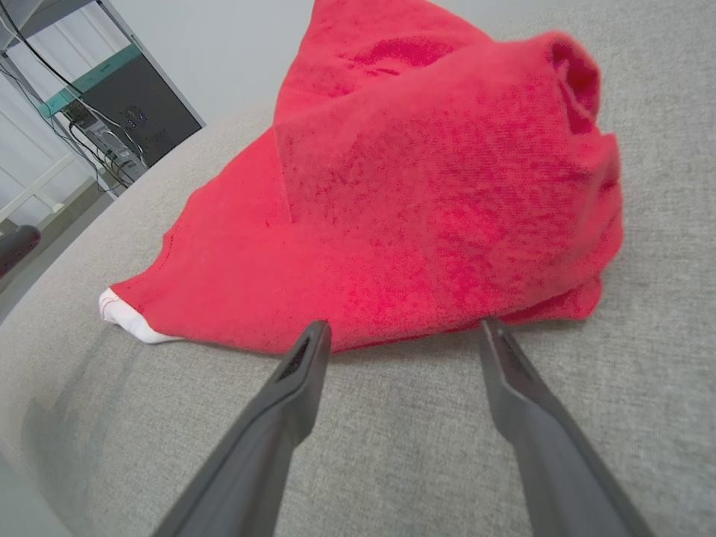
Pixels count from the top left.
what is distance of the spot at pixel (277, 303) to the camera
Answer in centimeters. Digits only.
15.2
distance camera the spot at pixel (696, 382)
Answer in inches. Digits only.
3.0
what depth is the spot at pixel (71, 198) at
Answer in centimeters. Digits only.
165.1
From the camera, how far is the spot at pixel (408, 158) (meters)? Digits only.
0.104
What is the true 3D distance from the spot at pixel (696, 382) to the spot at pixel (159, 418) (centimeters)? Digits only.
19.5
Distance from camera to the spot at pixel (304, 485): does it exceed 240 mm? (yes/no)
no
